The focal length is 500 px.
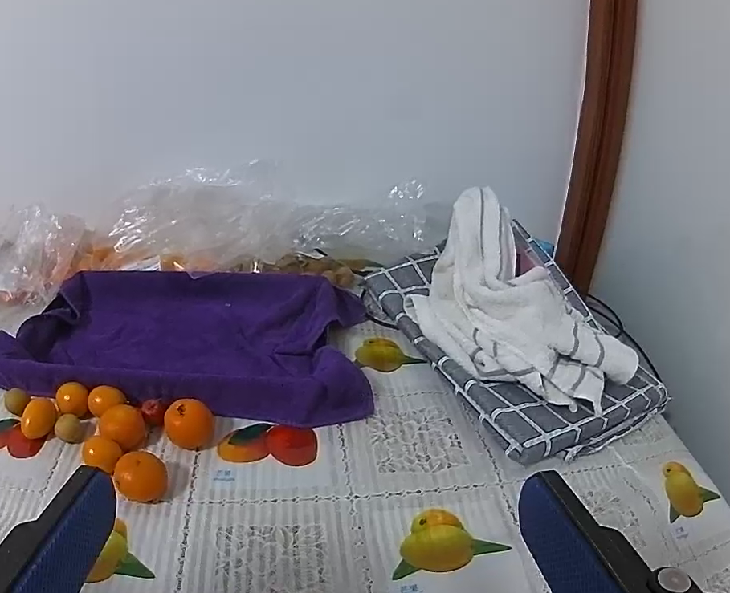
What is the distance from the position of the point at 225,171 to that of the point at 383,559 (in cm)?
49.0

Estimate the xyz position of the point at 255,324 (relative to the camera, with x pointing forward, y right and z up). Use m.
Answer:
(0.539, -0.121, -0.031)

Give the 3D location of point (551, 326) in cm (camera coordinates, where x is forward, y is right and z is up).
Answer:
(45.8, 18.2, -2.7)

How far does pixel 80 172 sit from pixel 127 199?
87 mm

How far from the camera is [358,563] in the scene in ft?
0.975

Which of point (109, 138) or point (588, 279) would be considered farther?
point (588, 279)

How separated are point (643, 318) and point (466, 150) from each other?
345 mm

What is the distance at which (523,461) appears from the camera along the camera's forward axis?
0.383 metres

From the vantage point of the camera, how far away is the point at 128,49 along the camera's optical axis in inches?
21.43

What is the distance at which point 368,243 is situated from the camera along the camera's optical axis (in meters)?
0.612

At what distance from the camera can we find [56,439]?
36.3 cm

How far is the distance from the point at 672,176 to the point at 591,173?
15.5 centimetres

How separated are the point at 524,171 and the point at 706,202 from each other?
290mm

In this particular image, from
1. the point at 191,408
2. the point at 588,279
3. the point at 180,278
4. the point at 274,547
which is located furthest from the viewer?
the point at 588,279

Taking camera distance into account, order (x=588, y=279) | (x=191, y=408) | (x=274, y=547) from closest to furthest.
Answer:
(x=274, y=547) → (x=191, y=408) → (x=588, y=279)

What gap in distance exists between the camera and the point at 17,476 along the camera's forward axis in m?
0.315

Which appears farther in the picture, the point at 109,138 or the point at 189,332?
the point at 109,138

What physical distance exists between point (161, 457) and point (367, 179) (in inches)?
18.49

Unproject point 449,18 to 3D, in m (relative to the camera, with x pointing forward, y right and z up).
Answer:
(0.588, 0.121, 0.376)

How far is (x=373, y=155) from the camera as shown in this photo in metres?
0.671

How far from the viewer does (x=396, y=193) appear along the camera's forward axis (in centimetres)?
60.6

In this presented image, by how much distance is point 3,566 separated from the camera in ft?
0.193

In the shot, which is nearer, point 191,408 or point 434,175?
point 191,408
